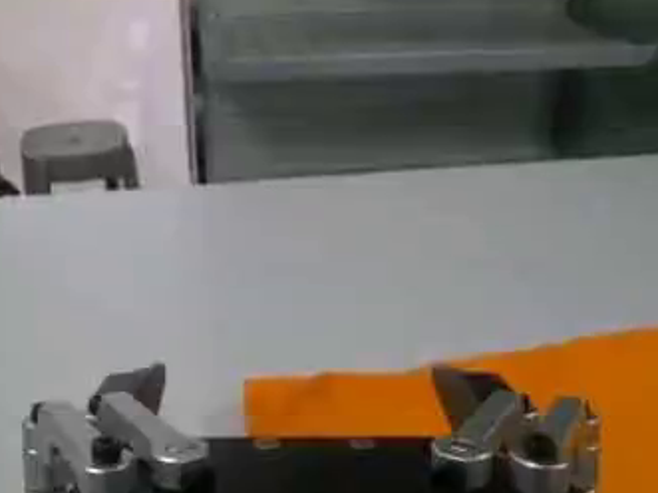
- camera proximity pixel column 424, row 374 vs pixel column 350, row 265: pixel column 424, row 374
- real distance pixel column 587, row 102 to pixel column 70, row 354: 155 cm
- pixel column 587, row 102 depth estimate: 163 cm
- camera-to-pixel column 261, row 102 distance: 156 cm
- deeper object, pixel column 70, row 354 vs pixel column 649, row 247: pixel column 649, row 247
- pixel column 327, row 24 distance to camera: 143 cm
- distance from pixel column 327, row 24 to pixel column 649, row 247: 111 cm
